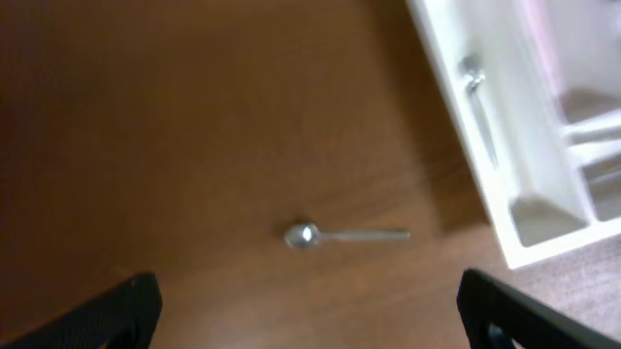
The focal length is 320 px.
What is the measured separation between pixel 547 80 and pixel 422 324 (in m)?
0.301

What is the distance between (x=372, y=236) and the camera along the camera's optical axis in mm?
352

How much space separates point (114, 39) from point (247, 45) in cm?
15.3

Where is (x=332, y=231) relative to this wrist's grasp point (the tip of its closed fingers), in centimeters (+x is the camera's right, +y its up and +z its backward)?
(2.4, -2.9, -25.7)

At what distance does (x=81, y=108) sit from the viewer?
35.4 cm

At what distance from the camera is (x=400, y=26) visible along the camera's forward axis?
349 millimetres

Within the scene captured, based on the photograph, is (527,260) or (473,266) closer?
(527,260)

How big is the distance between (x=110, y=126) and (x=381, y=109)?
307 millimetres

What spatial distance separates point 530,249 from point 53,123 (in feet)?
1.719

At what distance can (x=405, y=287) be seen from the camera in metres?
0.352

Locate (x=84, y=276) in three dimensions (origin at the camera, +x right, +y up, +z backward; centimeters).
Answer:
(-25.9, -11.6, -35.5)

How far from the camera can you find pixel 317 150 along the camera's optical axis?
1.153ft

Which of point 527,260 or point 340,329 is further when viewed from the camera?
point 340,329

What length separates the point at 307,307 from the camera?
1.158 ft

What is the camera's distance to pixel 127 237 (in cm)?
35.4

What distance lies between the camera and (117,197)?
35.4 centimetres

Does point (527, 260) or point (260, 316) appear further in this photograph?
point (260, 316)

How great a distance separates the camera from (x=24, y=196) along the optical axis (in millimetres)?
355

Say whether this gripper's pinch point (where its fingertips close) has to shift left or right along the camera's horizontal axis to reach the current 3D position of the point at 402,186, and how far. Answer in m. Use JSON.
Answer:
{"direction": "right", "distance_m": 0.101}

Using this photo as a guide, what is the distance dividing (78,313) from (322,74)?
1.061 ft

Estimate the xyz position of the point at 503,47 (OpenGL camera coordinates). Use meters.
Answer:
(0.205, 0.138, -0.335)

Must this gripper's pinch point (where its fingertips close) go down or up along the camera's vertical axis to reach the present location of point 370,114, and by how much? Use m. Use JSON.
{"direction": "up", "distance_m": 0.101}

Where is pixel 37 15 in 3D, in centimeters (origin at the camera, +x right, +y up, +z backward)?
(-31.1, 18.2, -35.4)

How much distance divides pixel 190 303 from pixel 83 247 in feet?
0.452

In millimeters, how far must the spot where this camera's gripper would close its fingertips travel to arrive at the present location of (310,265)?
266
